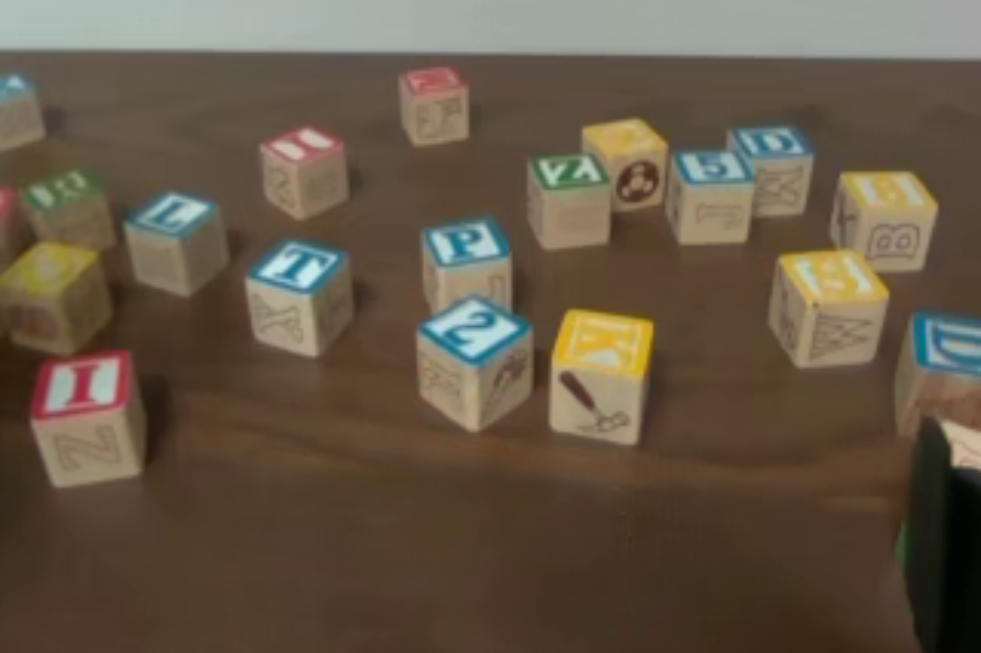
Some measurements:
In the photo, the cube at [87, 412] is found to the left of the gripper.
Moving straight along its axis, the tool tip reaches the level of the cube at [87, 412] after 0.19m.
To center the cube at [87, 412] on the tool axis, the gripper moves 0.10m to the left and 0.12m down.
